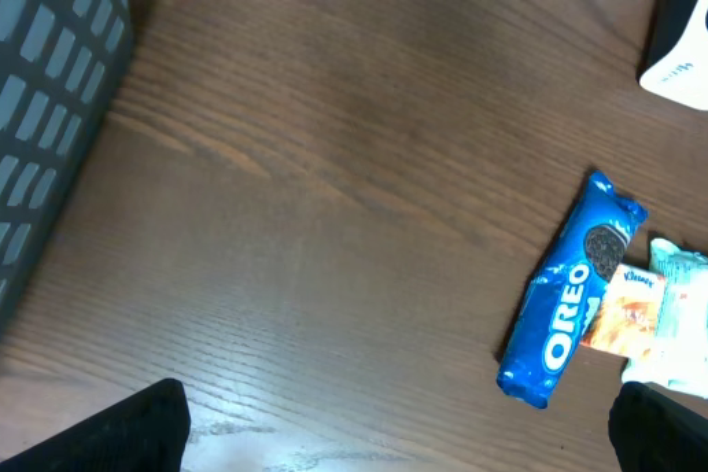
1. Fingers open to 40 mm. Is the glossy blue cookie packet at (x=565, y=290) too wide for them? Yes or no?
yes
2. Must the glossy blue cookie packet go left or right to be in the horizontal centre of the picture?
left
